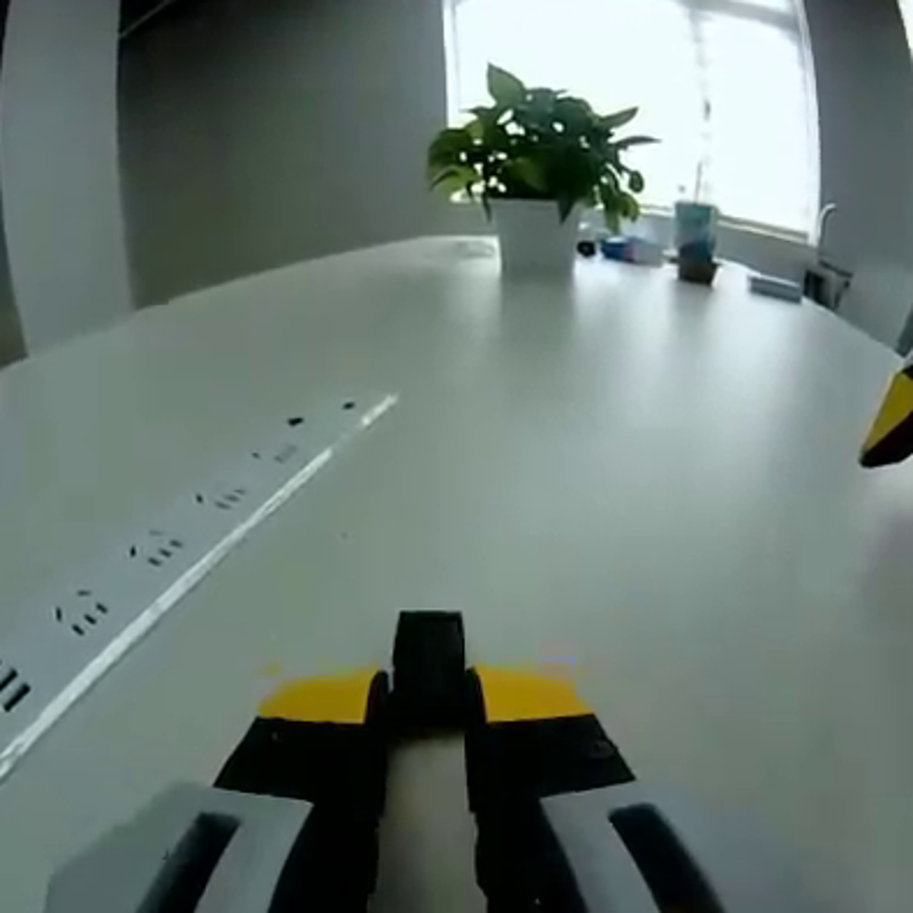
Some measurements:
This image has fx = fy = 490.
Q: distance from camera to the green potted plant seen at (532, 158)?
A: roughly 61.7 cm
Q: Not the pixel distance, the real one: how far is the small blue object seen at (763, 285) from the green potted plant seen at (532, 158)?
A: roughly 52.6 cm
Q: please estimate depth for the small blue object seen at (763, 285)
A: roughly 73.3 cm
